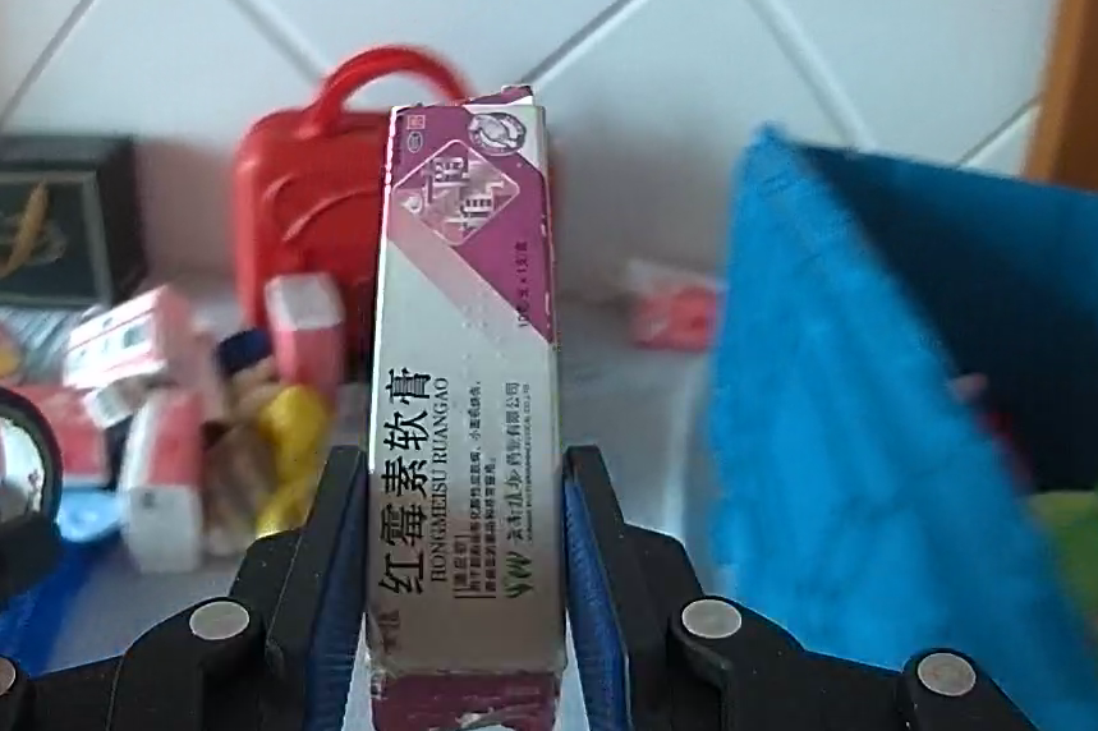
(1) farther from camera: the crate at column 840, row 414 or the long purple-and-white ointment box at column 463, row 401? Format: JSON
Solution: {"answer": "crate"}
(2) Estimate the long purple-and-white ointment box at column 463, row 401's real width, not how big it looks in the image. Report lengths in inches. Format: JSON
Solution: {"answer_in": 1.1}
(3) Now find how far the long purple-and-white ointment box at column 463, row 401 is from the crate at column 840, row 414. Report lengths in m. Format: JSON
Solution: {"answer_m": 0.229}
